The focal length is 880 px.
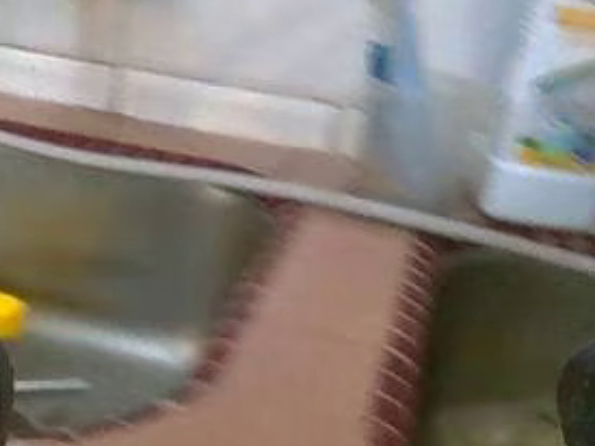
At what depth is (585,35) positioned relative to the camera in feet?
1.718

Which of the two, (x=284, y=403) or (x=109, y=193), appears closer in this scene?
(x=284, y=403)

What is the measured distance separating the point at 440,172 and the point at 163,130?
22.1cm

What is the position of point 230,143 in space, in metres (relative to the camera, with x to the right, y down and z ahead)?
(-0.051, -0.057, 0.648)

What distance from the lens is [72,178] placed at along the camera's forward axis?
602mm

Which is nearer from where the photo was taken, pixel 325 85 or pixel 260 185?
pixel 260 185

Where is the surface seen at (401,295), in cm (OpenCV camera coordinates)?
(5.2, 3.8, 45.4)

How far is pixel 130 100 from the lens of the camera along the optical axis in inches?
26.56

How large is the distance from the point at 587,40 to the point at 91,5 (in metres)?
0.349

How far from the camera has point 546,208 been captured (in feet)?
1.838

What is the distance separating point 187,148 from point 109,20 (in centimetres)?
11.9

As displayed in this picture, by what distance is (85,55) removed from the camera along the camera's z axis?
67.0 cm

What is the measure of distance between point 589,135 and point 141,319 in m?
0.322

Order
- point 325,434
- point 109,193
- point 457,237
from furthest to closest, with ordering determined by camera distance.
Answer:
point 109,193 > point 457,237 > point 325,434

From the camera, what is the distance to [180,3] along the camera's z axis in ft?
2.117

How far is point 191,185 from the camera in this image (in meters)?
0.582

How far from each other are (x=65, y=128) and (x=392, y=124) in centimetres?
24.9

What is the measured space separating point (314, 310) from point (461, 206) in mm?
179

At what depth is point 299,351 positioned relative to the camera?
1.256 feet

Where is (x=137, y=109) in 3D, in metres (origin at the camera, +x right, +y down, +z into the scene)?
(-0.125, -0.087, 0.676)

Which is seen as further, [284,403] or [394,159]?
[394,159]

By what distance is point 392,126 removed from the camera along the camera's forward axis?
0.532 m

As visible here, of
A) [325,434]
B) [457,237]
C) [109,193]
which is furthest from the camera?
[109,193]
